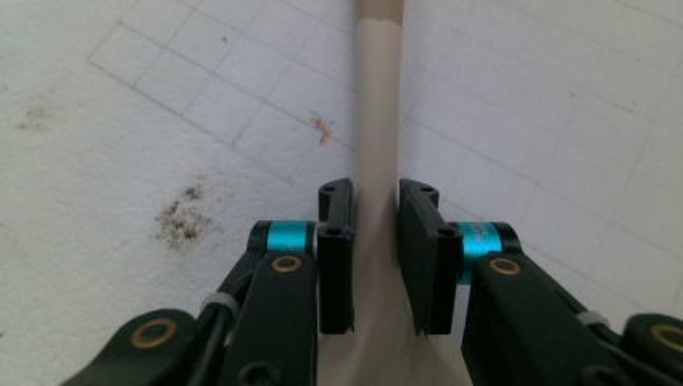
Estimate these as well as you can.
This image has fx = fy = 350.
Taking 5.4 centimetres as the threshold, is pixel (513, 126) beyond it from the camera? yes
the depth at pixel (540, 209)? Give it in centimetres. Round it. 11 centimetres
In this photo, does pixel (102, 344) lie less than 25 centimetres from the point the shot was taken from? yes
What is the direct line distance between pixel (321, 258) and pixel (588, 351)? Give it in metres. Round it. 0.05 metres
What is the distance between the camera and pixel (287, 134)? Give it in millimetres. 123 millimetres
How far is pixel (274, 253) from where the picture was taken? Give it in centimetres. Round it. 7 centimetres
